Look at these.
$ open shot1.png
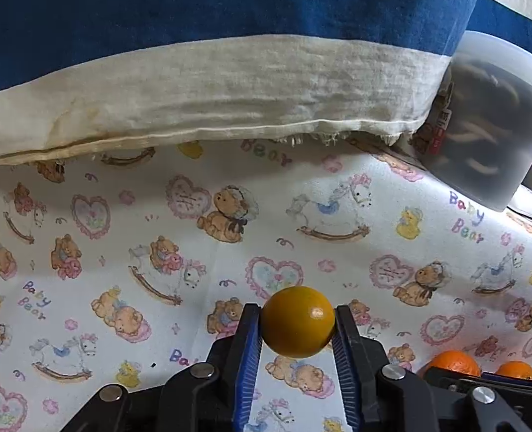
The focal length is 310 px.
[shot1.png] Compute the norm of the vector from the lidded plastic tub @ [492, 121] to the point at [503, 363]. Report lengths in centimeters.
The distance is about 22.0 centimetres.
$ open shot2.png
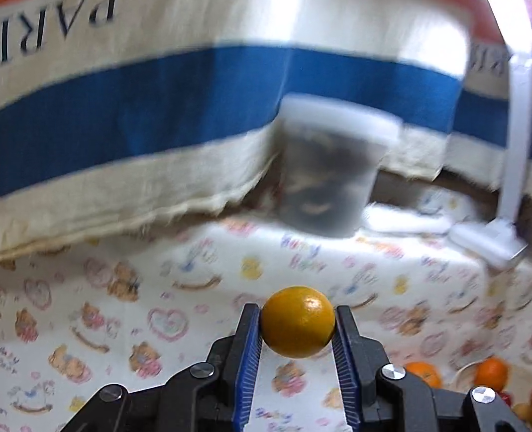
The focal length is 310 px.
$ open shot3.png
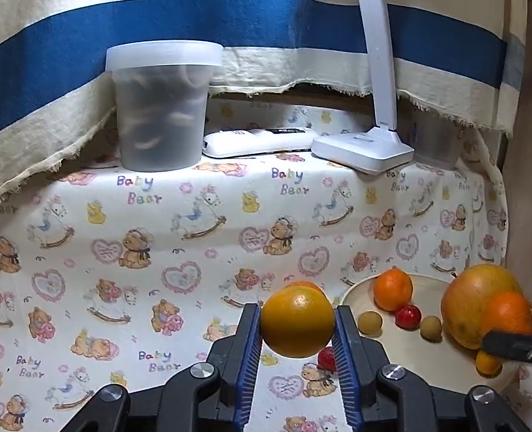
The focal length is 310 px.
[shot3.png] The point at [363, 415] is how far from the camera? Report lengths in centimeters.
The depth is 6.0 centimetres.
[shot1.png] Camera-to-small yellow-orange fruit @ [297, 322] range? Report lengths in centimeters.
About 10.2 centimetres.
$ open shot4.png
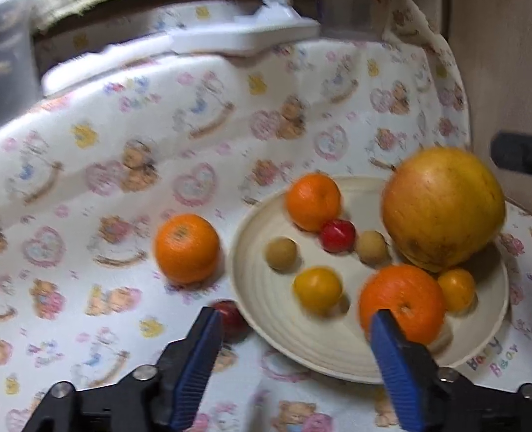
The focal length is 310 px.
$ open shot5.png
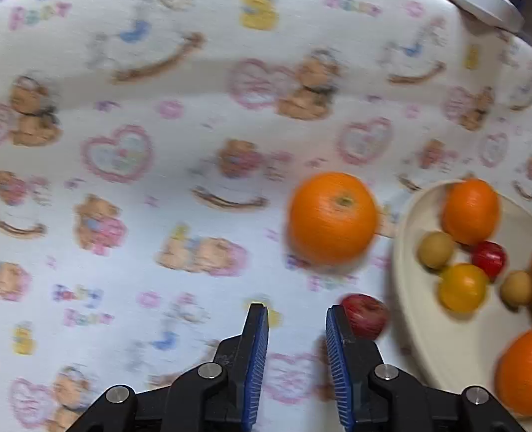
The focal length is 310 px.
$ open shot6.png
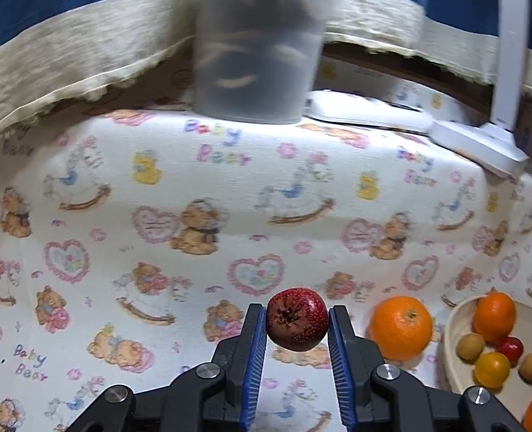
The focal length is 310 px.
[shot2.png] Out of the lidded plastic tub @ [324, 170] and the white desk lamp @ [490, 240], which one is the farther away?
The white desk lamp is further.
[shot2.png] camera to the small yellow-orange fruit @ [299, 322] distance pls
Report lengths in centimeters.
Around 10.2 centimetres.
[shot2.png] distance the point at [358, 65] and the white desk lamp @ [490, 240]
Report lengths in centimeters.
It's about 23.3 centimetres.
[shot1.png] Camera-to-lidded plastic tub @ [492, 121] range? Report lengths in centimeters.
The depth is 14.7 centimetres.
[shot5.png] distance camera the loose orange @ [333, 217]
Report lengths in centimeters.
Close to 14.3 centimetres.
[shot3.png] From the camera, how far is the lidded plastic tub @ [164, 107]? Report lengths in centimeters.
It's about 22.3 centimetres away.
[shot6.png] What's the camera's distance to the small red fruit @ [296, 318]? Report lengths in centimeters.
Around 11.1 centimetres.
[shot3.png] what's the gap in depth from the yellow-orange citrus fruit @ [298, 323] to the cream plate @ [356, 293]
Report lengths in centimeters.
I'd say 20.7 centimetres.
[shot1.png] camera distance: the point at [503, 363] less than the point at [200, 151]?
no
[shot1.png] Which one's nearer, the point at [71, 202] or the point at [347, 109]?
The point at [347, 109] is the nearer one.
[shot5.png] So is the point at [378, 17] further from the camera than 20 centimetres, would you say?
no
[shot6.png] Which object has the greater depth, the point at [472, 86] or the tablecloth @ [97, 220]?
the point at [472, 86]
